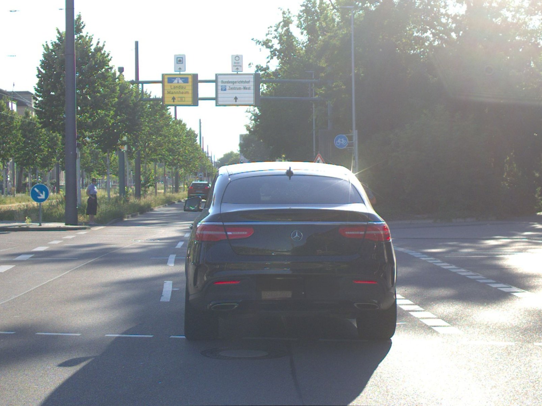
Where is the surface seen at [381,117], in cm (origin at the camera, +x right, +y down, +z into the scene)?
(486, -376, 5123)

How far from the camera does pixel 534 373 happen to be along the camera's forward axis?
960 cm

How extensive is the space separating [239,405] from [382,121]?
43.8m

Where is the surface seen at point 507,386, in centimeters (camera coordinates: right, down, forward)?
(183, 141, 895)

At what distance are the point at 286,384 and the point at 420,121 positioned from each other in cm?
4204

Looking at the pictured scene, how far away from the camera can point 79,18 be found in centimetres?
3990

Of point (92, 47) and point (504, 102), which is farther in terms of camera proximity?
point (504, 102)

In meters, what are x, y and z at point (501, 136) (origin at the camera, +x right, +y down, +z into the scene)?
(10.89, -3.14, 54.72)

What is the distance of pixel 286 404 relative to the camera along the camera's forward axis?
26.8ft

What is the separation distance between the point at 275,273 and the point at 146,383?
1.50 meters

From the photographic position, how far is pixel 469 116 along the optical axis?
4500 centimetres

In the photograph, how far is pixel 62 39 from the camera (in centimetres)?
4599

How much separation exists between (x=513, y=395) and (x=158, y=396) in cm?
261

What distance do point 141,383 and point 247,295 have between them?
1322 millimetres

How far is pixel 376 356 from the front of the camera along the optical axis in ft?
33.4

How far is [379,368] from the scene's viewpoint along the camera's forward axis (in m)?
9.67

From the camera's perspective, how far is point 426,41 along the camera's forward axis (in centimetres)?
6059

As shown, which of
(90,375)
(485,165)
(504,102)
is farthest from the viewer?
(504,102)

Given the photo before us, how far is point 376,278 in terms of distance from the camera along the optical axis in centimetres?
997

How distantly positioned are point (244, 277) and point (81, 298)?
19.3ft

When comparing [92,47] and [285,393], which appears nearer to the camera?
[285,393]

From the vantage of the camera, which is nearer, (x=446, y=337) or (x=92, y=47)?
(x=446, y=337)

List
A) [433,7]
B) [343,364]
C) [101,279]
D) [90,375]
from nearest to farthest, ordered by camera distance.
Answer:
[90,375]
[343,364]
[101,279]
[433,7]
